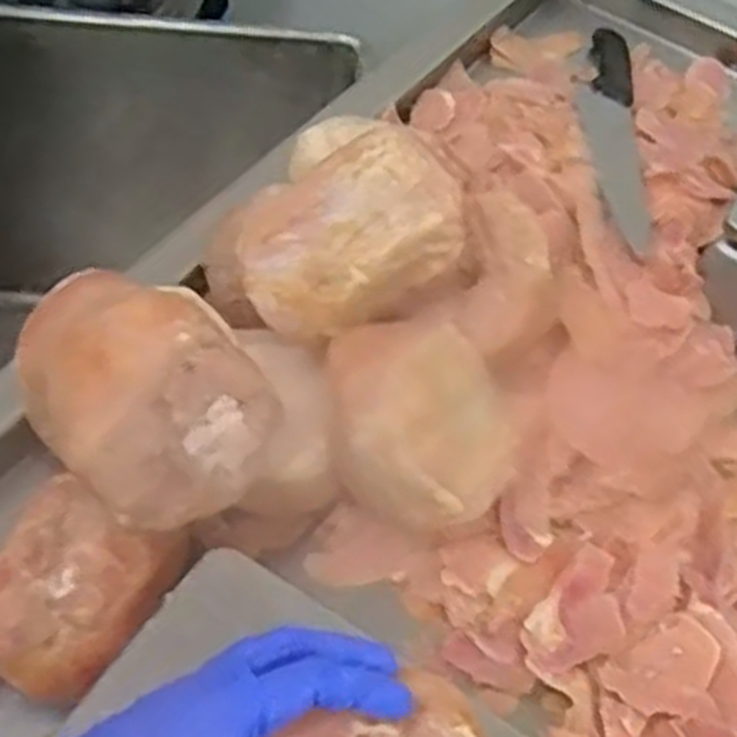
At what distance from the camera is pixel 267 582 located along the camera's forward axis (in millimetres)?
572

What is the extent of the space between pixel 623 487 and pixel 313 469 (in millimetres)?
217

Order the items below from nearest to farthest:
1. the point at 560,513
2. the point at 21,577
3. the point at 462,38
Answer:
1. the point at 21,577
2. the point at 560,513
3. the point at 462,38

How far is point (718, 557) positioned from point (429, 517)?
0.640 feet

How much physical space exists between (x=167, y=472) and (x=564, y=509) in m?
0.278

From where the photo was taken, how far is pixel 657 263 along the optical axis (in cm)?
77.4

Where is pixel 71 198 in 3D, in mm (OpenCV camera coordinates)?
(-426, -244, 1539)

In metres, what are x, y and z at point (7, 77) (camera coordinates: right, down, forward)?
(-0.464, -0.374, 1.374)

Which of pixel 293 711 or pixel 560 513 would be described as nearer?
pixel 293 711

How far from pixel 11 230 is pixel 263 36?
0.525 metres

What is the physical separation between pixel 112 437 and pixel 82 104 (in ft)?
3.154

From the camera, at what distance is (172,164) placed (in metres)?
1.470

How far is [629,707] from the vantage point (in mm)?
619

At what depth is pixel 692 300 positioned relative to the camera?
2.548 feet

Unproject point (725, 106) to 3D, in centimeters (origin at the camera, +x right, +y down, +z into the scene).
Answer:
(33.1, -24.4, 98.1)

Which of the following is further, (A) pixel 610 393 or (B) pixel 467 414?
(A) pixel 610 393

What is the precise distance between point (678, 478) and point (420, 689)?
0.336 metres

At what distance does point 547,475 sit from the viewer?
72.0 cm

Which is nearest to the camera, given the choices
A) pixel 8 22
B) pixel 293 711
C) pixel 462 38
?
pixel 293 711

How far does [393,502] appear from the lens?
0.653 metres

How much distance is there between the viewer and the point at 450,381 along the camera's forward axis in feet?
2.049

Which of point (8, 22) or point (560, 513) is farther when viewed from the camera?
point (8, 22)

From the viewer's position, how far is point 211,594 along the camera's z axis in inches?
22.35
